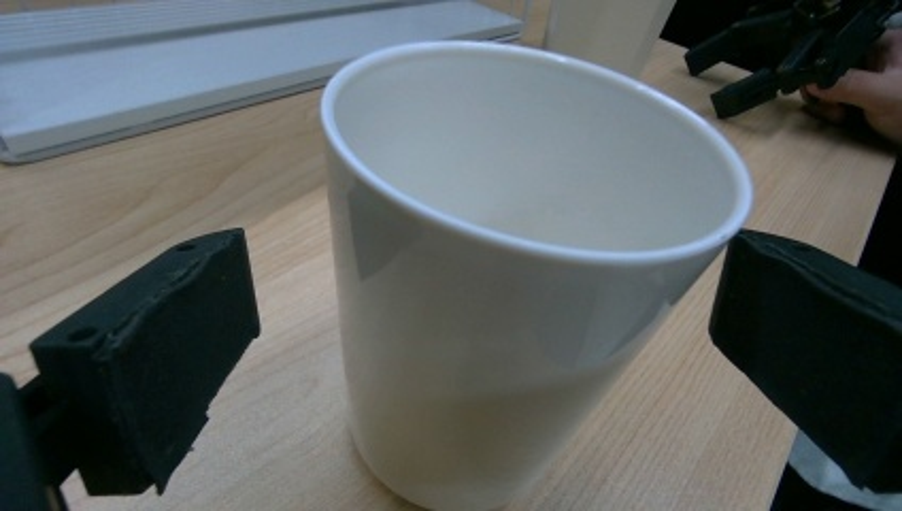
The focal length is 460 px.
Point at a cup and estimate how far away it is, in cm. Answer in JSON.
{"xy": [598, 30], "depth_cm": 30.0}
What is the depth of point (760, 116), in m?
0.40
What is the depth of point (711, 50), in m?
0.41
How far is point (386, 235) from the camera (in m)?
0.07
